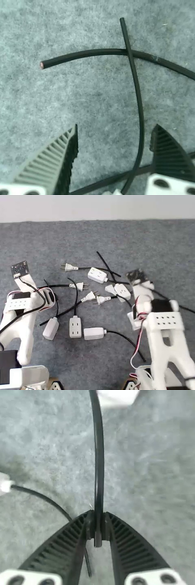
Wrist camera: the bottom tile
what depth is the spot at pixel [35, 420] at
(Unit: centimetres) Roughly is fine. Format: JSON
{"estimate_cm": 15}
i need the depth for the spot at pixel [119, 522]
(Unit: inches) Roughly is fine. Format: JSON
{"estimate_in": 5}
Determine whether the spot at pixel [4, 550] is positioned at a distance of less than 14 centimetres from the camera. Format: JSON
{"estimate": false}
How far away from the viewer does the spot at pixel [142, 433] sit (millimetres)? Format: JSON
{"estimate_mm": 154}
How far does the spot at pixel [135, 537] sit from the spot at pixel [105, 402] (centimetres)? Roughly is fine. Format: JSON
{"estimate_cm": 10}
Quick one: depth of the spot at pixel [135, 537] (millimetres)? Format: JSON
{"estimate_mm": 101}
